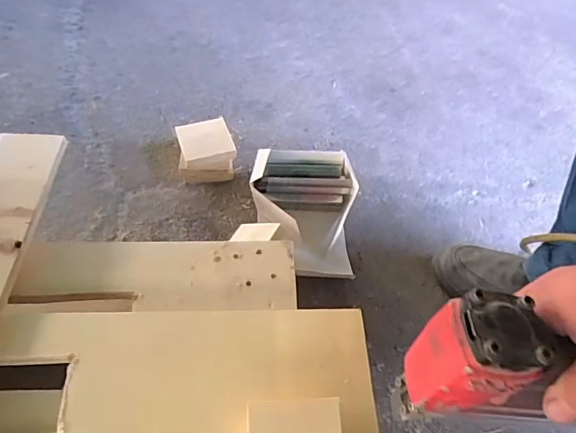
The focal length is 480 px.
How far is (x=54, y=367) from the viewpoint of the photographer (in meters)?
0.426

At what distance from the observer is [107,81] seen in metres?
0.831

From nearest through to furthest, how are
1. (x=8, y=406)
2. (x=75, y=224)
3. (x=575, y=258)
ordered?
(x=8, y=406)
(x=575, y=258)
(x=75, y=224)

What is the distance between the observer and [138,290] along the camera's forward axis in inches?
18.96

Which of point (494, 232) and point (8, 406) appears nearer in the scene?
point (8, 406)

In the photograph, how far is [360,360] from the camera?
16.75 inches

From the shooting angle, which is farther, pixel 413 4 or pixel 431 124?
pixel 413 4

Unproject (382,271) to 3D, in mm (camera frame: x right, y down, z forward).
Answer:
(123, 71, 623)

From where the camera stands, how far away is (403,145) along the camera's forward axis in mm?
787

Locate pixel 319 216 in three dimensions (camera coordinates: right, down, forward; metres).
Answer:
(0.045, 0.000, 0.692)

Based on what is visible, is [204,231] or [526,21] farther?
[526,21]

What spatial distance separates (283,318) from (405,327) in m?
0.191

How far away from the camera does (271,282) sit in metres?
0.495

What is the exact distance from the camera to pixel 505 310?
0.888 ft

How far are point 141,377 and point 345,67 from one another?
0.684 metres

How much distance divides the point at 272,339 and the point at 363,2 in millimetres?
861

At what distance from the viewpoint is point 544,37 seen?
1.005 metres

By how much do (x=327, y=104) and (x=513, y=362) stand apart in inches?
25.24

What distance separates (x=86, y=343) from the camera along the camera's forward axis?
0.421 metres

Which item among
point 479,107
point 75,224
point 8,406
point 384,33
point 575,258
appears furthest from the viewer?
point 384,33

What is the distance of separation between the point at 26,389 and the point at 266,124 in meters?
0.517

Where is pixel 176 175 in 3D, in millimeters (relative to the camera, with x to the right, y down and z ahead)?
(-166, -61, 711)

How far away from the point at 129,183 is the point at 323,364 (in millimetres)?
422
